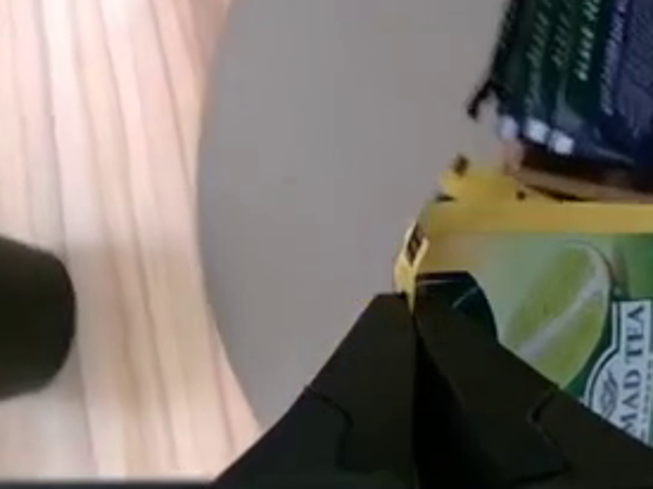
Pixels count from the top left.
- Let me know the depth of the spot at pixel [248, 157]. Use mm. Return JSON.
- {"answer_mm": 363}
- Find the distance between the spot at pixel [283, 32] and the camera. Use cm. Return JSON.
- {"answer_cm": 35.9}
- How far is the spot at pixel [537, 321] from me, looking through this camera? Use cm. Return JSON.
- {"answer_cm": 12.3}
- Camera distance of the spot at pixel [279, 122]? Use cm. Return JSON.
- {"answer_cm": 35.5}
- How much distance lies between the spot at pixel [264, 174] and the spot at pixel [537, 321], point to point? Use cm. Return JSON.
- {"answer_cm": 24.5}
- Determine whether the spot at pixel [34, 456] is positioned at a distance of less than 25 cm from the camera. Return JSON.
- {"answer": false}
